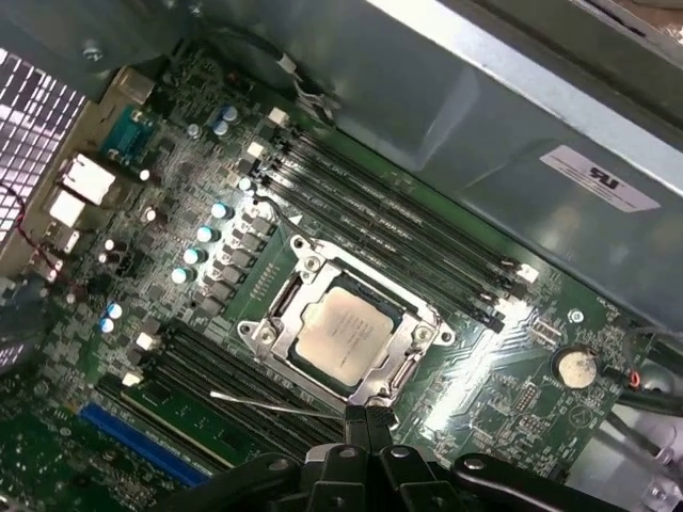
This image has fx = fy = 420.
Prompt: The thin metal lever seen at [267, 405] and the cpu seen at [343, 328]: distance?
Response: Around 61 millimeters.

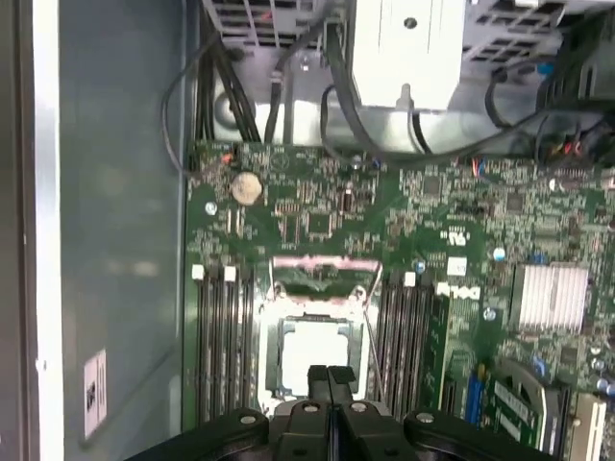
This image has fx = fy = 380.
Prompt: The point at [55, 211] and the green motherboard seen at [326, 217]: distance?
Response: Around 174 millimeters.

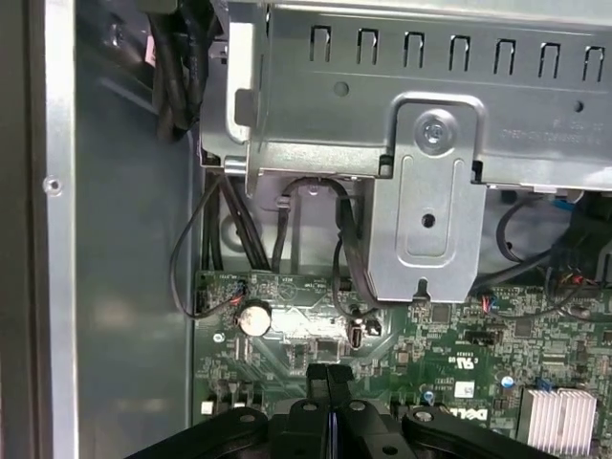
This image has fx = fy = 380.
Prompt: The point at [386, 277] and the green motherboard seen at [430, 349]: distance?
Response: Around 121 millimeters.

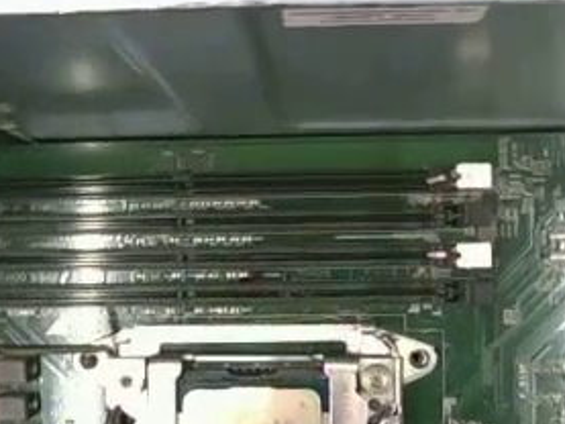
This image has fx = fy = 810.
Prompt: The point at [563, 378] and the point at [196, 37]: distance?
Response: Around 153 millimeters.

